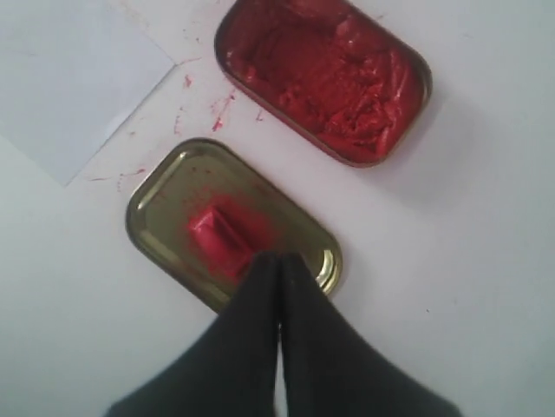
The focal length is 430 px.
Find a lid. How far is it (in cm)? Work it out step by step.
Location: (166, 209)
Opposite edges: (191, 293), (276, 187)
Span in the image = √((276 − 191)² + (293 − 187)²) = 136 px
True span ≈ 8.7 cm
Depth = focal length × true span ÷ span in the image = 430 × 8.7 ÷ 136 = 27.5 cm
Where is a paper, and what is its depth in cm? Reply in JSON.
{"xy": [70, 78], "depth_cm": 27.4}
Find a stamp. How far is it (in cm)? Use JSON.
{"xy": [218, 233], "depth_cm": 25.3}
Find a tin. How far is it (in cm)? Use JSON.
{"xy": [325, 78], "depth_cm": 28.2}
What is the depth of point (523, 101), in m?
0.296
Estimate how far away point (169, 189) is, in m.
0.275
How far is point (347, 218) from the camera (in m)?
0.286
